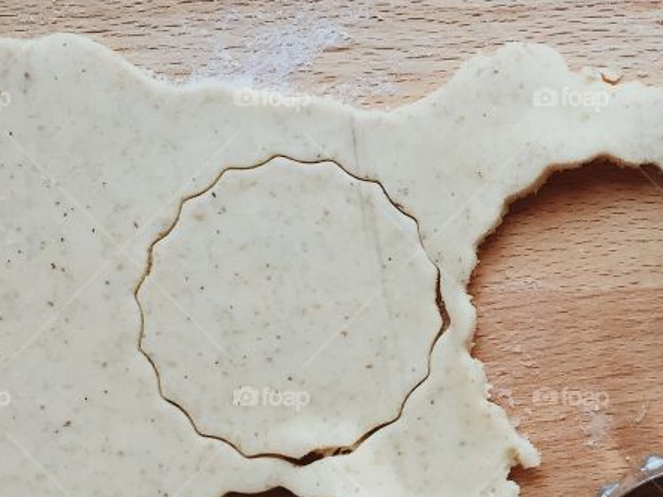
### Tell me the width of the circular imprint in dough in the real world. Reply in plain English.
It measures about 0.057 meters.

